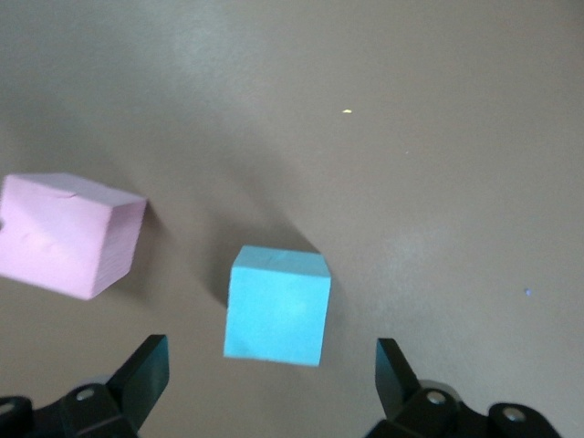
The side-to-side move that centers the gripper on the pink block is 12.3cm to the left.
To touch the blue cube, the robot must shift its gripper 0.0cm to the right, 1.9cm up and 5.3cm forward.
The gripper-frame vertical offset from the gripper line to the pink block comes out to 5.3cm up.
